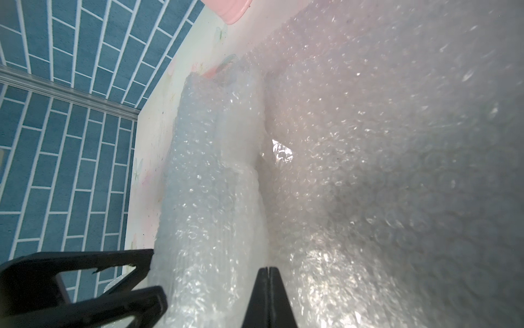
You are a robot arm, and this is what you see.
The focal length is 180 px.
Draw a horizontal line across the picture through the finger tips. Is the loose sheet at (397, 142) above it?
Yes.
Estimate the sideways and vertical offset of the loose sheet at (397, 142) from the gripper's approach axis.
Right: 80 mm and up: 52 mm.
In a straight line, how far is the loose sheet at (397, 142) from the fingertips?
105 mm.
